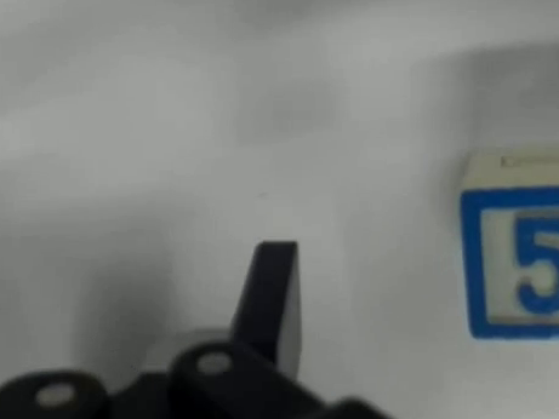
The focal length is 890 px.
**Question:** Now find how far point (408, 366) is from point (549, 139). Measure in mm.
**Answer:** 64 millimeters

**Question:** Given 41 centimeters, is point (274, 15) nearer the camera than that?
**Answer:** yes

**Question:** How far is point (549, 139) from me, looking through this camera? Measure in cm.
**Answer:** 18.0 centimeters

